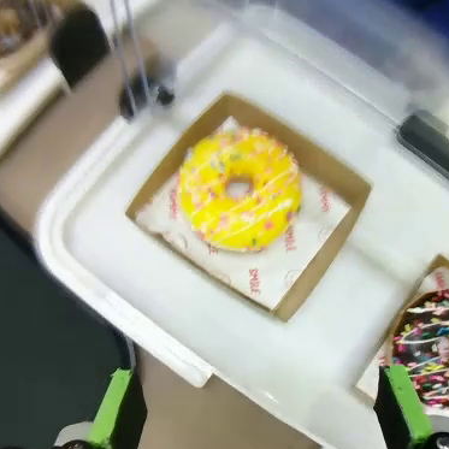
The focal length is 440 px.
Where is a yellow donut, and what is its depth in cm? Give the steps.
Location: (235, 155)
Edges: (179, 189), (300, 189)
Size in pixels = 300 − 179 = 121 px
True size ≈ 8.9 cm
Distance from the camera = focal length × true size ÷ size in pixels = 440 × 8.9 ÷ 121 = 32.4 cm
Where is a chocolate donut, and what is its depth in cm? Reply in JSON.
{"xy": [447, 334], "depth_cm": 30.8}
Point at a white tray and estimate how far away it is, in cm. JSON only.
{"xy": [300, 366], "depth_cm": 32.4}
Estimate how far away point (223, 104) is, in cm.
34.0
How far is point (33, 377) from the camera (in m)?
0.29
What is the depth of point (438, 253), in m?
0.33
